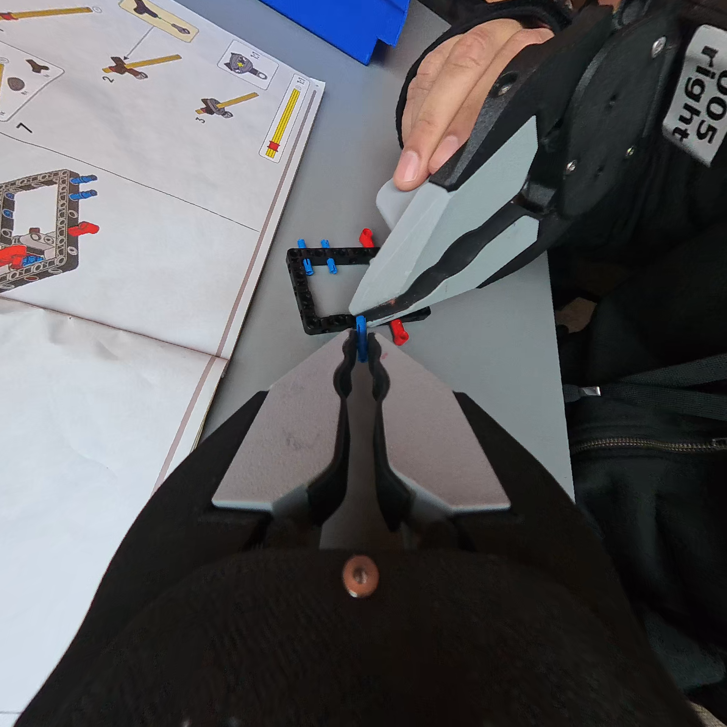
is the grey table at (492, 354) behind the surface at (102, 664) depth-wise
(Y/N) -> Y.
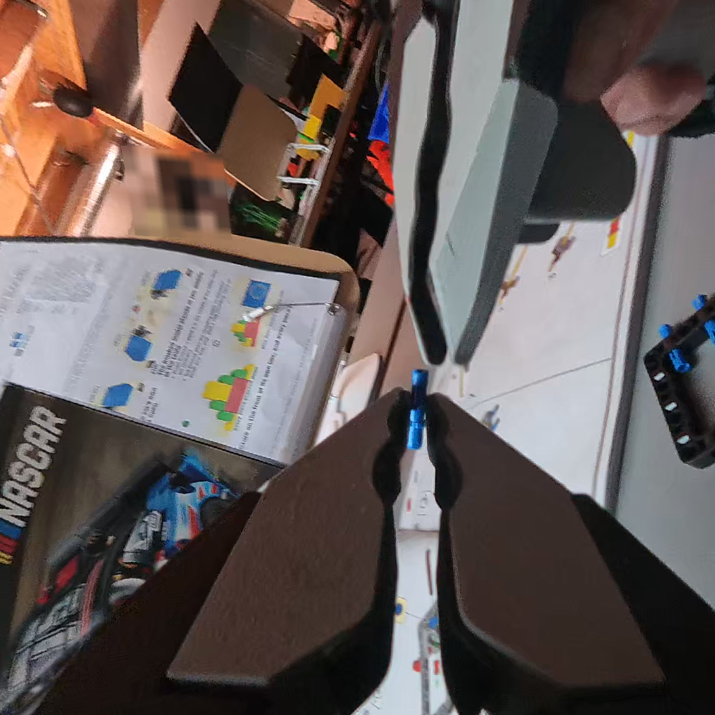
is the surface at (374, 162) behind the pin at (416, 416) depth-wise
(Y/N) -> Y.
